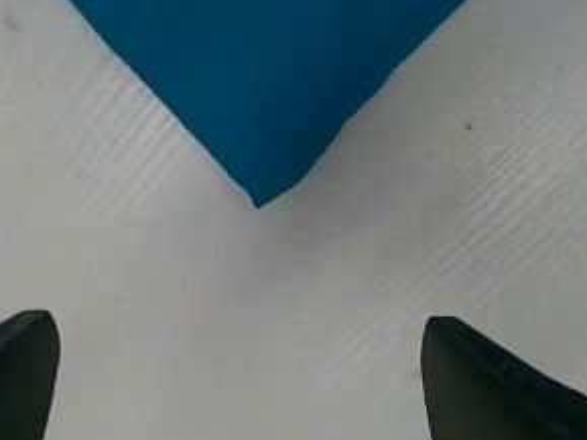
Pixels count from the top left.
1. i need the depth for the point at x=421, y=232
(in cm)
26.6
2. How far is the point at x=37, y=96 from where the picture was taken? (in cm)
26.6
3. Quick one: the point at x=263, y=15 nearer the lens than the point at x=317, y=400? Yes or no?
yes
